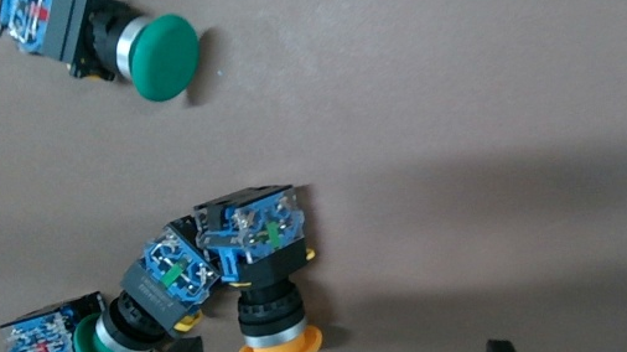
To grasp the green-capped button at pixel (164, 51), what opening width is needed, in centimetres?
Roughly 3.4 centimetres
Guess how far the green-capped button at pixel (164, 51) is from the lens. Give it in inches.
Roughly 8.0 inches
